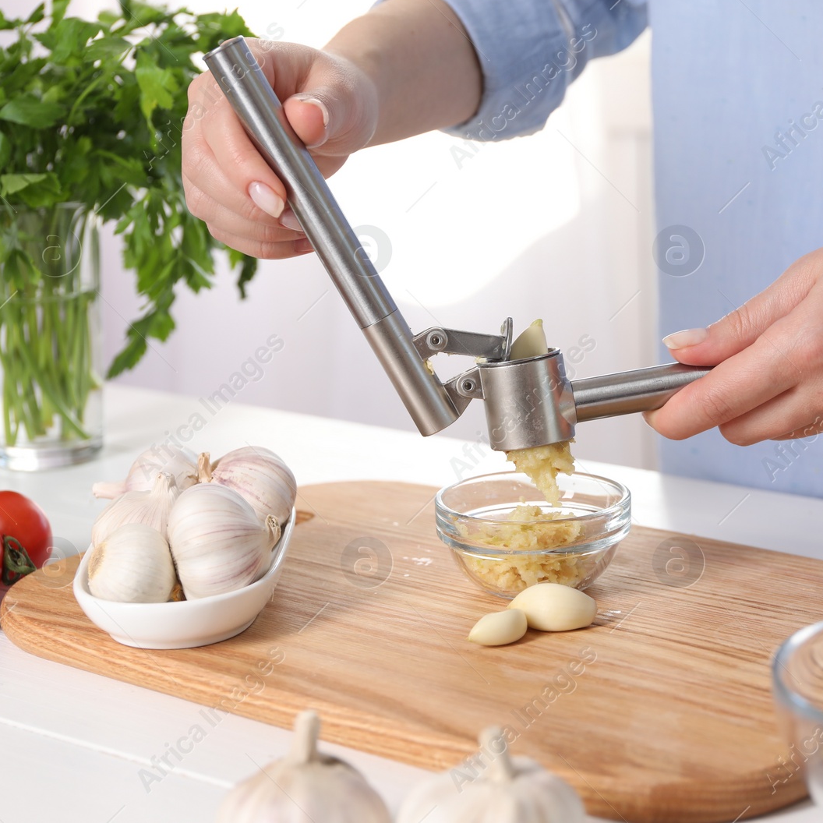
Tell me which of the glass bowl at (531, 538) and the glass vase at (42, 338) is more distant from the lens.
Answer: glass vase
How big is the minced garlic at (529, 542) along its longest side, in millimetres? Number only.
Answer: 51
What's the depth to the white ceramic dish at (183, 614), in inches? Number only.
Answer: 25.1
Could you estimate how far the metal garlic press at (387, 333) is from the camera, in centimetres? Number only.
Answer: 65.5
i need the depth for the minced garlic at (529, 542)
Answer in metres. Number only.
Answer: 0.686
